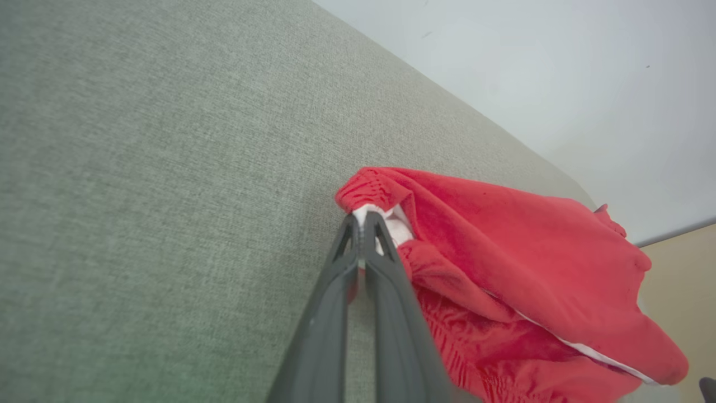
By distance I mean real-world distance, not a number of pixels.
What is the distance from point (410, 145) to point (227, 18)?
15.9 centimetres

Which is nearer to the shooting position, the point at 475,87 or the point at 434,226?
the point at 434,226

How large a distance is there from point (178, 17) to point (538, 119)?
668mm

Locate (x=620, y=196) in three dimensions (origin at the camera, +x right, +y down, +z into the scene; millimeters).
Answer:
(778, -54, 785)

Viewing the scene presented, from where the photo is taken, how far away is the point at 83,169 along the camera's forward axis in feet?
0.33

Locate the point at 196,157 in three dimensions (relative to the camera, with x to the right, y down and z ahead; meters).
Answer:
(-0.075, -0.027, 0.125)

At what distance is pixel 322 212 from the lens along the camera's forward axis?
0.15m

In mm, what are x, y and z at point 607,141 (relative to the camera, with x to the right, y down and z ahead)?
(592, -174, 627)

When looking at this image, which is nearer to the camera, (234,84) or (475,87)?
(234,84)

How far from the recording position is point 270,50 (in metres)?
0.19

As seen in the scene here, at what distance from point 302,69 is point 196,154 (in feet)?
0.36

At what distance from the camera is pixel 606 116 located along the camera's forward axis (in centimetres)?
57.6

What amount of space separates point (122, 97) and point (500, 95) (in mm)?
613

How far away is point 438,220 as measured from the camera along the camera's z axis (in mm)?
146

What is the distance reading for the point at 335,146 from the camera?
176mm

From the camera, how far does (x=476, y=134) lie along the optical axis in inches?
12.59

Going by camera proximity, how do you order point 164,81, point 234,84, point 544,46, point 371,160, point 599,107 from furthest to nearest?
1. point 599,107
2. point 544,46
3. point 371,160
4. point 234,84
5. point 164,81

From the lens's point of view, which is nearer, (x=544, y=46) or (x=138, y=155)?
(x=138, y=155)

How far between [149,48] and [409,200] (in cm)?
15.6

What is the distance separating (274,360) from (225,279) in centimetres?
3.9

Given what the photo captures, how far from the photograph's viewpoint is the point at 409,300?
69 mm

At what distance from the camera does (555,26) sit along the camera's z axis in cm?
44.1

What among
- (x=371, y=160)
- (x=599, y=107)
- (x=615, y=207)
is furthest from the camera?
(x=615, y=207)
